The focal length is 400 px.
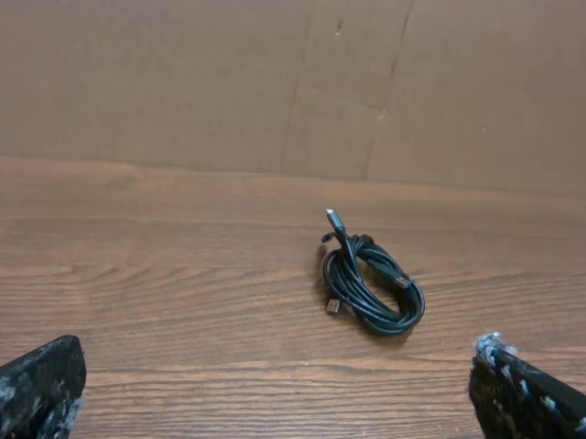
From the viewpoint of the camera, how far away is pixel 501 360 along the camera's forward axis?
0.085 m

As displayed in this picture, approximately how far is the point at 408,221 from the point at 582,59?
0.423 metres

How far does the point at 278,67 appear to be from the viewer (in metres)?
0.563

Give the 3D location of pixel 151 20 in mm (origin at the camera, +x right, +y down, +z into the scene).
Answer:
(-181, -256, 501)

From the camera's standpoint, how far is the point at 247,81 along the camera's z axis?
0.563 m

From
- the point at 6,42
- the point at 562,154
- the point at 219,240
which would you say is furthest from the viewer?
the point at 562,154

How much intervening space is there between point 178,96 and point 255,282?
1.020 feet

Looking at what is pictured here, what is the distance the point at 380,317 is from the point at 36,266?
31.5 cm

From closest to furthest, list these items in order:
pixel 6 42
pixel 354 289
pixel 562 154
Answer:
pixel 354 289 < pixel 6 42 < pixel 562 154

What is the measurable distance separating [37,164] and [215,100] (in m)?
0.258

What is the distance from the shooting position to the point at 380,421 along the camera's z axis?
0.919ft

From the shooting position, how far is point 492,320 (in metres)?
0.404

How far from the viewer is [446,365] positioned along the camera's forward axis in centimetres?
33.9

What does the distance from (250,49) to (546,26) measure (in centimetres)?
46.1

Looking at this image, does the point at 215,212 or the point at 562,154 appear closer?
the point at 215,212

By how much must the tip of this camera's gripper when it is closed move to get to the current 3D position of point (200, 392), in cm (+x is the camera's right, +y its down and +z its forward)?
(-6.1, 8.7, 17.9)

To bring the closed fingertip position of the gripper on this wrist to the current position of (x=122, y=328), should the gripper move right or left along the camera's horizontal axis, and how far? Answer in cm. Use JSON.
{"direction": "left", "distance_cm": 13.2}

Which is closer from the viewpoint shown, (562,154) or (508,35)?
(508,35)

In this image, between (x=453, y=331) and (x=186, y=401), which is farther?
(x=453, y=331)

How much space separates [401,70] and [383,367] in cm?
45.6

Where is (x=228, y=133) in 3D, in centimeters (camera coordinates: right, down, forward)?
(-9.6, -12.9, 59.3)

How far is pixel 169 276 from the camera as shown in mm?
375

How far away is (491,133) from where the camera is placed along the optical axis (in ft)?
2.273

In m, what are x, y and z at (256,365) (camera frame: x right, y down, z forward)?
(-0.028, 0.112, 0.303)

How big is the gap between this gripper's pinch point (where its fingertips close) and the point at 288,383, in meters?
0.217

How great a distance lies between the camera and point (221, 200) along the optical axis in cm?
52.7

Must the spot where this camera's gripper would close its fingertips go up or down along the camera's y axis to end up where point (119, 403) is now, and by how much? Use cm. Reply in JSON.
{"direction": "down", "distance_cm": 8.7}
